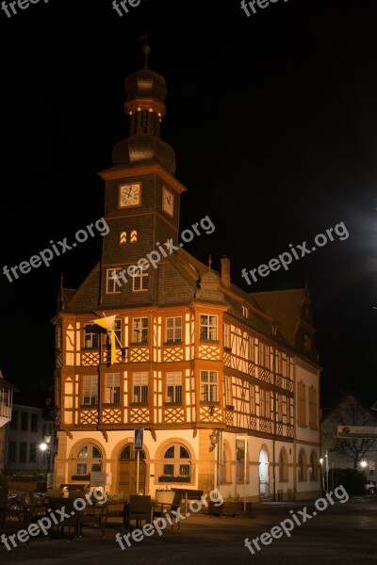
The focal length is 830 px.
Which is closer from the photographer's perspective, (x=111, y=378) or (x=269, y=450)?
(x=111, y=378)

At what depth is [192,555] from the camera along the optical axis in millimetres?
18875

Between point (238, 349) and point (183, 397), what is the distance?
20.6ft

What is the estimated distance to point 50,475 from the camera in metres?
47.0

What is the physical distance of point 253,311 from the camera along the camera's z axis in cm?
5634

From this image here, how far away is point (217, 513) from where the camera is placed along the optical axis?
34.8m

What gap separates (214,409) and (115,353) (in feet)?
19.6

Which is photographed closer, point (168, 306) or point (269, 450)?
point (168, 306)

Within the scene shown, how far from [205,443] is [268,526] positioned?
44.2ft

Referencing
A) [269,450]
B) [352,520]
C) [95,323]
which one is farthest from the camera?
[269,450]

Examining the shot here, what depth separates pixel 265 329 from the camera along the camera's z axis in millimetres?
56094

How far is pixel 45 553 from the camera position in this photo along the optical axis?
62.2 feet

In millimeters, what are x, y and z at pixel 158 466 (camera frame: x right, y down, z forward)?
(-1540, 9558, 43312)

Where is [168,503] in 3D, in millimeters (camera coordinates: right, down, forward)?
(-667, 7271, 27469)

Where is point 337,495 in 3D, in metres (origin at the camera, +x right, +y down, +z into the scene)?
(11.34, 16.21, 63.41)

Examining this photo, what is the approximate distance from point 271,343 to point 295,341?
6.64 metres

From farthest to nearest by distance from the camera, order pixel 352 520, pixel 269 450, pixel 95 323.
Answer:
pixel 269 450 → pixel 95 323 → pixel 352 520

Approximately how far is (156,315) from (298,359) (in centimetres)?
2084

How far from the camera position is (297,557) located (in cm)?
1827

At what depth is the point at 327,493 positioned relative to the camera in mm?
64062

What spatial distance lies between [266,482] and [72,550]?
34651 millimetres

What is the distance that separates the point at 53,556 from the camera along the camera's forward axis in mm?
18484
